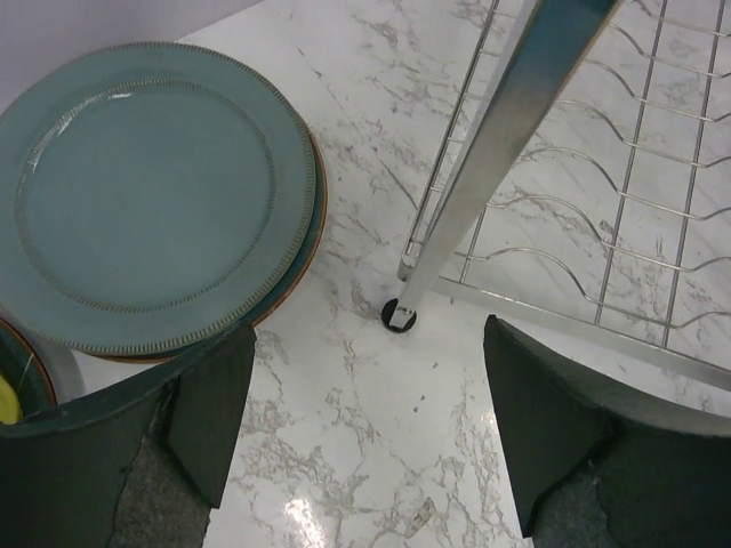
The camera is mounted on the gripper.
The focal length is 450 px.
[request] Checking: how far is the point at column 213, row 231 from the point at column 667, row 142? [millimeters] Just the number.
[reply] 353
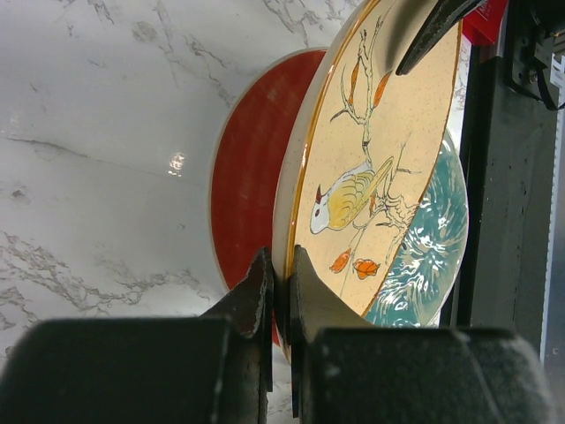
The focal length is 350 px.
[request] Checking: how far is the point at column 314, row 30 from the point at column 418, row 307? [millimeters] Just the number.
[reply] 224
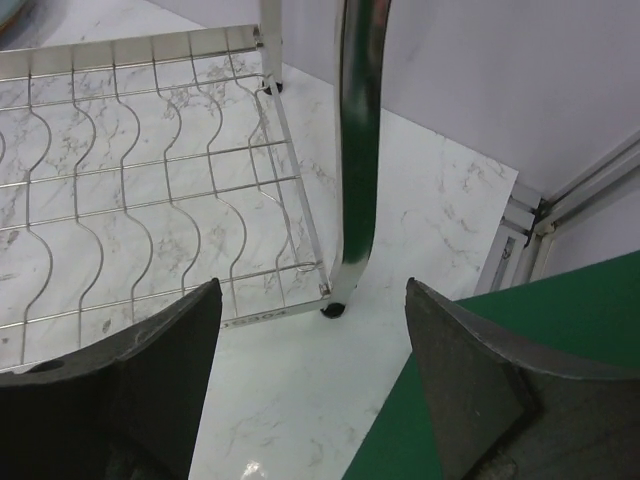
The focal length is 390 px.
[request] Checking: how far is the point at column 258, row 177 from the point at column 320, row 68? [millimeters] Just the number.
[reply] 152
